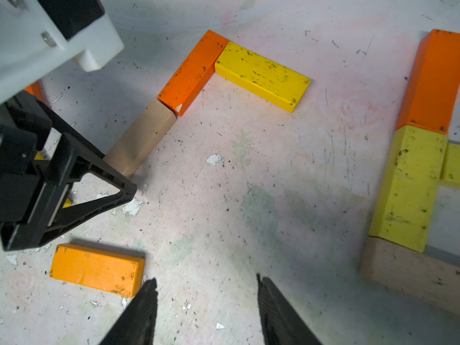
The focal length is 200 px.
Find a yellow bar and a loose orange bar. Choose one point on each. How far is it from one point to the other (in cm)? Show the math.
Yellow bar: at (262, 75), depth ≈ 19.4 cm
Loose orange bar: at (98, 269), depth ≈ 18.5 cm
Difference across the image ≈ 23.0 cm
Depth difference = 19.4 - 18.5 = 0.9 cm
Distance = sqrt(difference across the image^2 + depth difference^2) = sqrt(23.0^2 + 0.9^2) = 23.0 cm
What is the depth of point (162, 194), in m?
0.20
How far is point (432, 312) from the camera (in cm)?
14.7
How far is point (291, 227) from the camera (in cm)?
17.6
